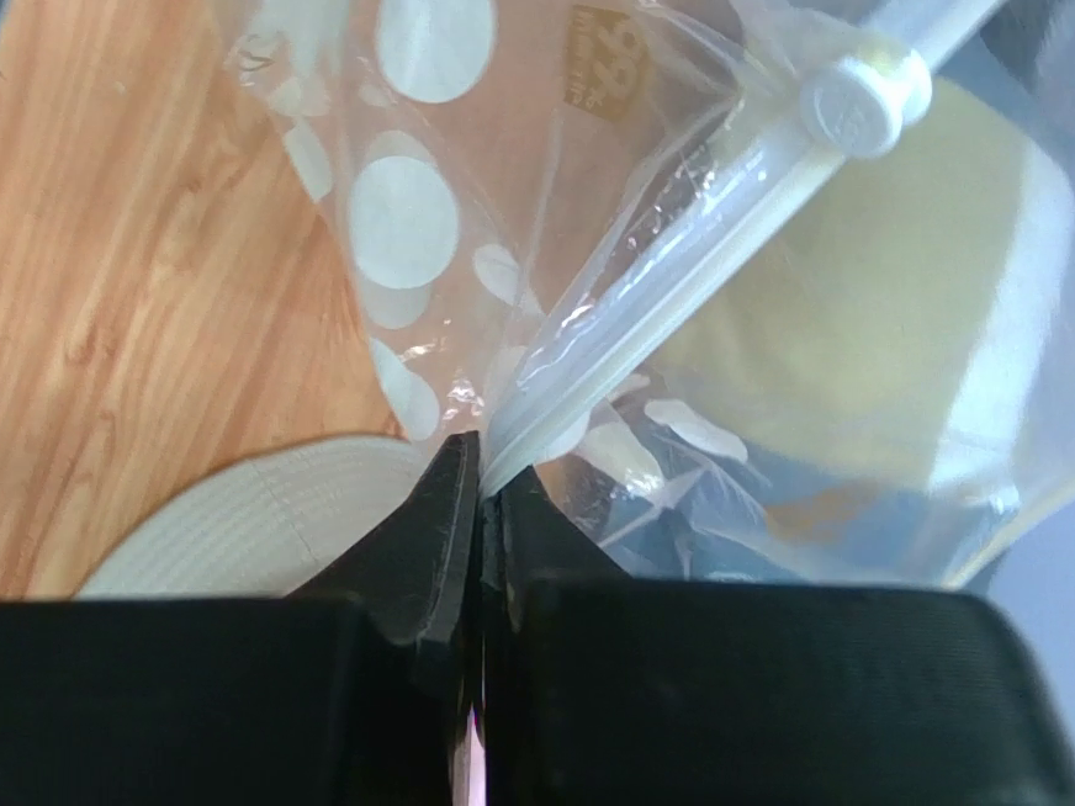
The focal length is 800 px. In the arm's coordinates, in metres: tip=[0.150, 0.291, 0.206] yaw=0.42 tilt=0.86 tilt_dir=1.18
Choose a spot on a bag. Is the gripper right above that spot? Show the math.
Bag: pixel (851, 333)
Where the gripper would land: (139, 279)
Gap right in the image ≈ 0.302 m
Gap up in the image ≈ -0.054 m
Image right, in the arm's axes = (cos(yaw), sin(yaw)) = (cos(0.42), sin(0.42)) = (0.913, 0.408)
Image up, in the arm's axes = (-sin(yaw), cos(yaw)) = (-0.408, 0.913)
Move = gap right × image right + gap up × image up = 0.302 × (0.913, 0.408) + (-0.054) × (-0.408, 0.913) = (0.298, 0.074) m
New position = tip + move = (0.150, 0.291) + (0.298, 0.074) = (0.448, 0.365) m
Distance to move = √(0.298² + 0.074²) = 0.307 m
Lined up (within 0.02 m)? 0.307 ≥ 0.02, so no
